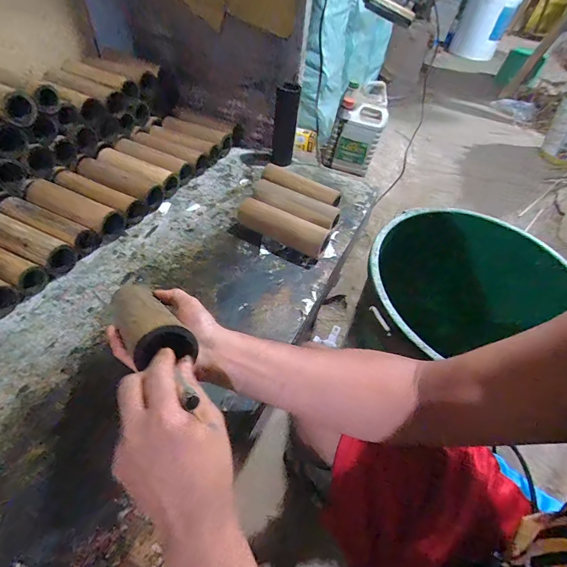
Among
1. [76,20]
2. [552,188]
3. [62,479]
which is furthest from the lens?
[552,188]

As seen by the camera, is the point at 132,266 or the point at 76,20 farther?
the point at 76,20

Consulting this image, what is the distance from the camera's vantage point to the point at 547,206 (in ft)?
4.30

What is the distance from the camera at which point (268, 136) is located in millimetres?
868

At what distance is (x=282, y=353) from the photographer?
368mm

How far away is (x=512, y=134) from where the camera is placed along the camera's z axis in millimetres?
1661

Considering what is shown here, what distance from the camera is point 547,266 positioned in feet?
2.63

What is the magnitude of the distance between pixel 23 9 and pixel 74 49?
0.341 feet

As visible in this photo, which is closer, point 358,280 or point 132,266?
point 132,266

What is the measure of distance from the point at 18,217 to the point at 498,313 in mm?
1119

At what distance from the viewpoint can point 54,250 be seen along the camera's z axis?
1.743 feet

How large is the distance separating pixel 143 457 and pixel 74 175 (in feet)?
2.05

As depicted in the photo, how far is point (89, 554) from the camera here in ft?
1.05

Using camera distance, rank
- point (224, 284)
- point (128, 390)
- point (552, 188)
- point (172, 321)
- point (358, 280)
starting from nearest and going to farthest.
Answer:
point (128, 390), point (172, 321), point (224, 284), point (358, 280), point (552, 188)

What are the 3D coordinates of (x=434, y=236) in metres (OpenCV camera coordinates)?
(0.381, -0.120, 0.860)

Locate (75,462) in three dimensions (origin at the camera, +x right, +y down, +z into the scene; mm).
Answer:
(-227, 195, 372)

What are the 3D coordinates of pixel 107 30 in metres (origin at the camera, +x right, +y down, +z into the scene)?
(-0.418, -0.602, 0.809)

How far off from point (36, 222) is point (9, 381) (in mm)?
274

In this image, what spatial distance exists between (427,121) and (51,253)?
1811 mm

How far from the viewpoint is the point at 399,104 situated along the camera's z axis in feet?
5.65

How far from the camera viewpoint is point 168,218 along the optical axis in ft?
2.23

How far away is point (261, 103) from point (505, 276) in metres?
0.75

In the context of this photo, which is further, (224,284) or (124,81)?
(124,81)
